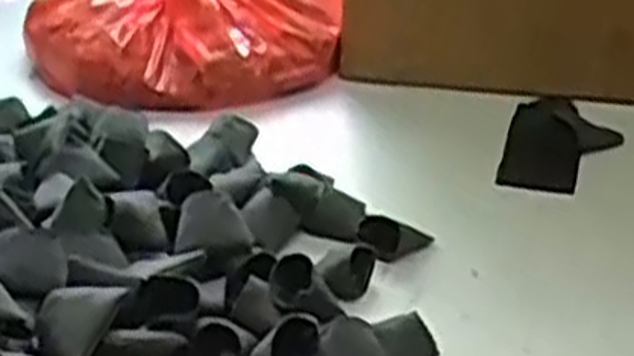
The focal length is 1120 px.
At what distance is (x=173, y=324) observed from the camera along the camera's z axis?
59.0cm

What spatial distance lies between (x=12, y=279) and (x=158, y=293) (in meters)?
0.074

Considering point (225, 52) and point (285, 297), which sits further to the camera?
point (225, 52)

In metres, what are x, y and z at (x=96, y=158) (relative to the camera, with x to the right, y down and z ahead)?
(-0.139, -0.013, 0.720)

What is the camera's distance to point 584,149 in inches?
32.04

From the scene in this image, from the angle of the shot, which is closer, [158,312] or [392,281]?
[158,312]

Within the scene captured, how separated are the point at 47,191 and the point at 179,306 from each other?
5.40 inches

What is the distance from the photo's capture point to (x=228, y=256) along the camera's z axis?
649 millimetres

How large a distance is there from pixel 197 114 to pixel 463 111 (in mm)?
208

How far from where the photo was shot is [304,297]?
0.627m

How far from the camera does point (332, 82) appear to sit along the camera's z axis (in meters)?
0.922

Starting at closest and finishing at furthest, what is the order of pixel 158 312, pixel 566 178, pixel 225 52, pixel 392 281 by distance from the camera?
1. pixel 158 312
2. pixel 392 281
3. pixel 566 178
4. pixel 225 52

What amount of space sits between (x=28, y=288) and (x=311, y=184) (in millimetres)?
206

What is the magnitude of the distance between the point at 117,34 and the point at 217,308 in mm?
359

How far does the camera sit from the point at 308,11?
924 millimetres

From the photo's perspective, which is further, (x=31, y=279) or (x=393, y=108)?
(x=393, y=108)

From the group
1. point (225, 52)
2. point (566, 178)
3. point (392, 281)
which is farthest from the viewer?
point (225, 52)

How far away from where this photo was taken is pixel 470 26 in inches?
46.95

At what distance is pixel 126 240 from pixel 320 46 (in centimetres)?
32.5

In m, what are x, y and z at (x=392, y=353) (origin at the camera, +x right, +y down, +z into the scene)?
(0.040, 0.094, 0.602)

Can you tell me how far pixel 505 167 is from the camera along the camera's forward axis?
79.5cm

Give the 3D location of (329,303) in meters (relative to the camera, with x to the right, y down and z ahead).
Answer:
(0.007, 0.070, 0.631)

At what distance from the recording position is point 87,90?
35.28 inches
